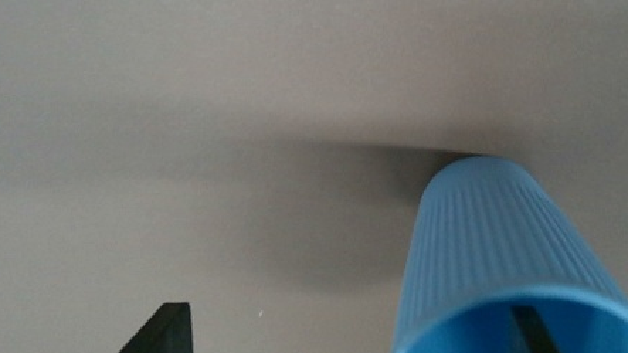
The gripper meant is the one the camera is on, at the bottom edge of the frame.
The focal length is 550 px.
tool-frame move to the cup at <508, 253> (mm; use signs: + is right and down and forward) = [45, -29, -10]
